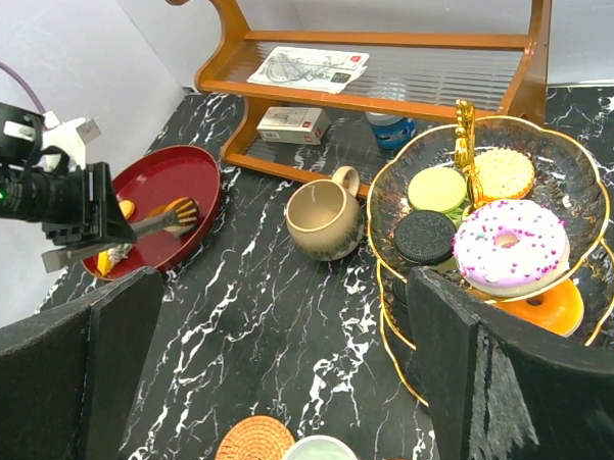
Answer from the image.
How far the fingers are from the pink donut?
about 0.178 m

